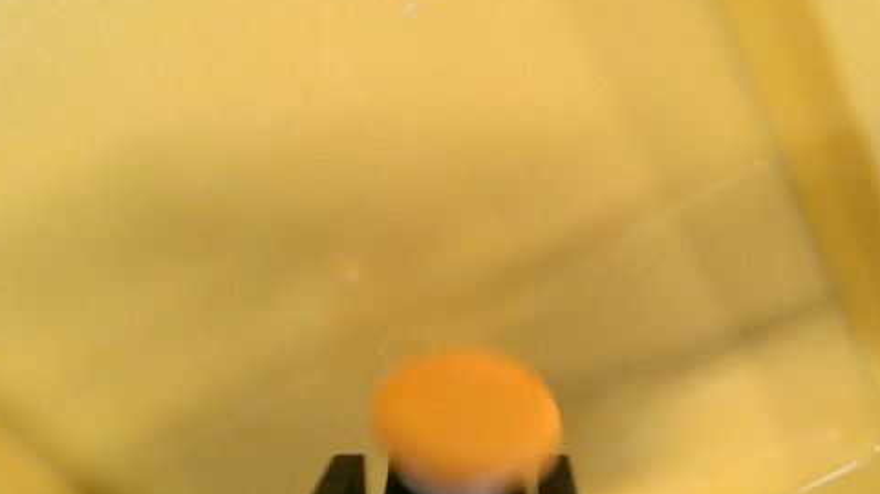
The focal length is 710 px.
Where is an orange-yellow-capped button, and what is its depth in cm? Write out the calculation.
Location: (463, 414)
Edges: (372, 421), (560, 421)
Size in pixels = 560 - 372 = 188 px
True size: about 3.7 cm
Depth = focal length * true size / size in pixels = 710 * 3.7 / 188 = 14.0 cm
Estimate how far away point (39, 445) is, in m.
0.19
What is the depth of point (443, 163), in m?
0.17
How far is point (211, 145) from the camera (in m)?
0.16
